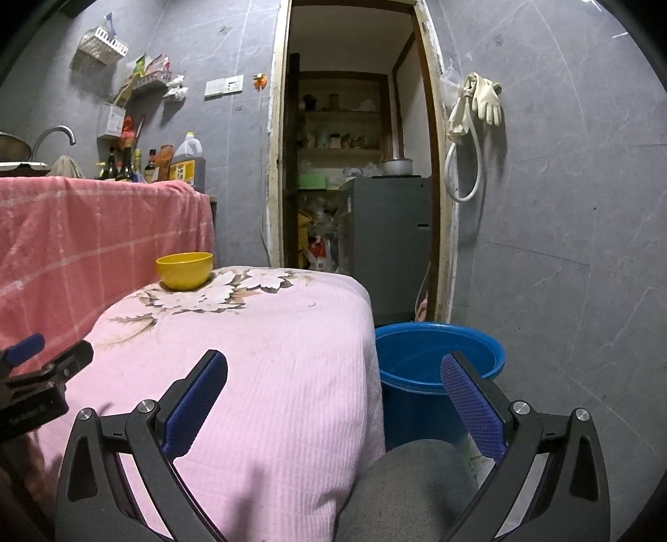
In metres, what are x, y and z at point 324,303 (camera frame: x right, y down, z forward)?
(-0.009, 0.039, 0.385)

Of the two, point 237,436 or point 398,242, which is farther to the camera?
point 398,242

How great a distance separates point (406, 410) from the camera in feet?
1.03

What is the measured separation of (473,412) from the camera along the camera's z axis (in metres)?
0.07

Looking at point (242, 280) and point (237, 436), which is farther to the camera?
point (242, 280)

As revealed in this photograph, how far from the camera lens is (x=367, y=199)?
127.4cm

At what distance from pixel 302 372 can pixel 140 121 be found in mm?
1292

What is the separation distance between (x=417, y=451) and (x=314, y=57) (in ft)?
8.17

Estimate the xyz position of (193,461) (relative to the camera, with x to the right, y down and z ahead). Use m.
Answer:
(-0.091, 0.122, 0.120)

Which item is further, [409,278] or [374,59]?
[374,59]

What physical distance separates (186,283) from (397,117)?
6.964ft

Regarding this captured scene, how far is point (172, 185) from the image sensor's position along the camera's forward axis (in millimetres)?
575

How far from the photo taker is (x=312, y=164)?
2112 millimetres

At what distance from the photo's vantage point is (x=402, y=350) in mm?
529

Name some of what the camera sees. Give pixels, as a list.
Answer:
- blue plastic bucket (438, 359)

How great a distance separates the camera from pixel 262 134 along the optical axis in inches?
33.57

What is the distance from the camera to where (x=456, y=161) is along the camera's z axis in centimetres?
88.5

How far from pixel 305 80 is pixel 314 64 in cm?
20.3
